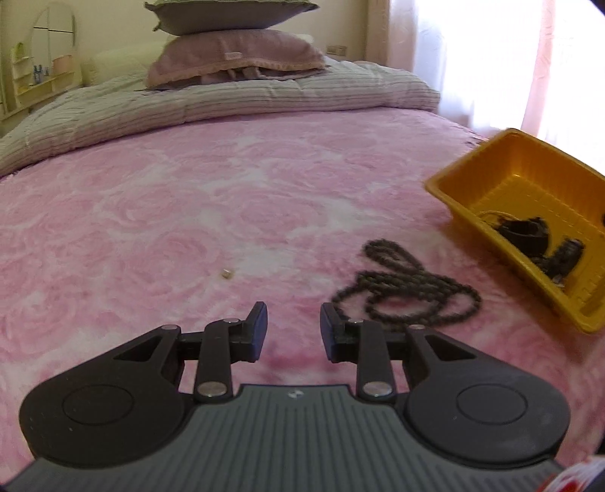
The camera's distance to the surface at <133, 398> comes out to 2.0 in.
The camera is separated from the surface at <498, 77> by 37.1 in.
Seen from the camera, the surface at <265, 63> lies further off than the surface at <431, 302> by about 16.4 in.
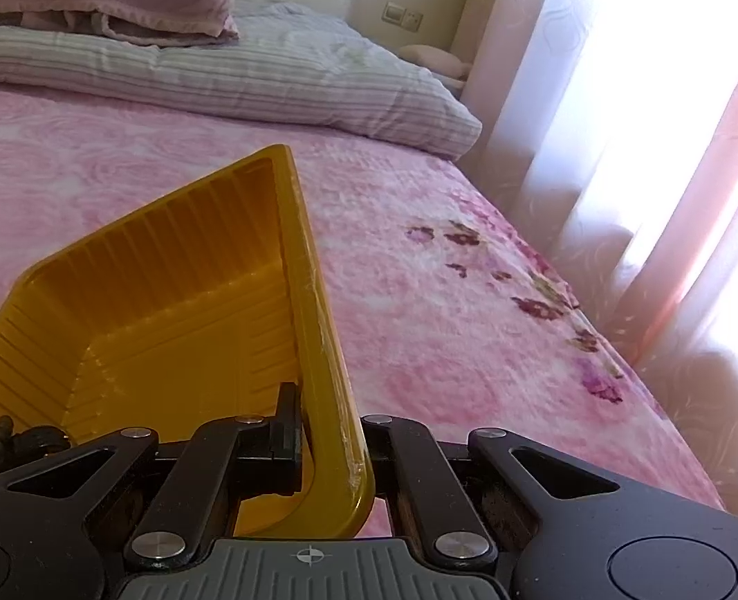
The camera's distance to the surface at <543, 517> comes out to 2.6 in.
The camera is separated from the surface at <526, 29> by 60.7 in.
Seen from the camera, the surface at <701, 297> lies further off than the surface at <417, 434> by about 31.3 in.
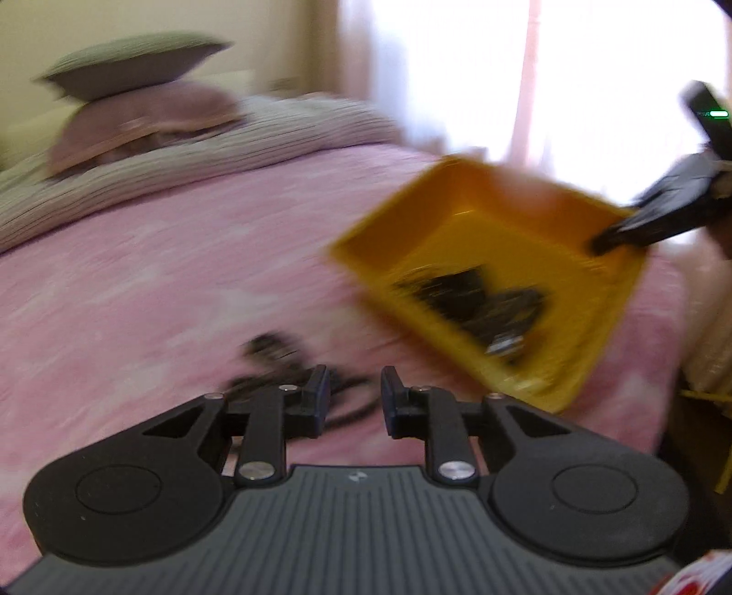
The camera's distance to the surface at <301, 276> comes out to 15.0 in.
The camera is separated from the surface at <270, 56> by 68.8 in.
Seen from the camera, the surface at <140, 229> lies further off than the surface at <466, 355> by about 10.4 in.
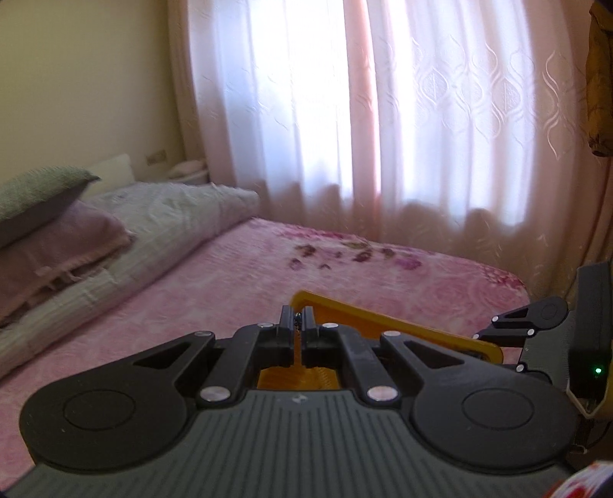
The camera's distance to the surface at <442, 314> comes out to 18.3 in.
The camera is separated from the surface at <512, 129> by 30.5 in.
